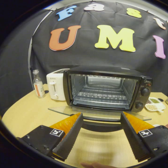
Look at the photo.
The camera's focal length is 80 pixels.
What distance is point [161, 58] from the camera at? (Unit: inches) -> 15.0 in
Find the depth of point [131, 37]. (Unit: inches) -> 17.4 in
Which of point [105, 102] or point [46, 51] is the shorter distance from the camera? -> point [105, 102]
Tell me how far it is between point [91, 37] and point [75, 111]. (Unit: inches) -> 25.3 in
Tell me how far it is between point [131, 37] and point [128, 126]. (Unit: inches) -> 29.6 in
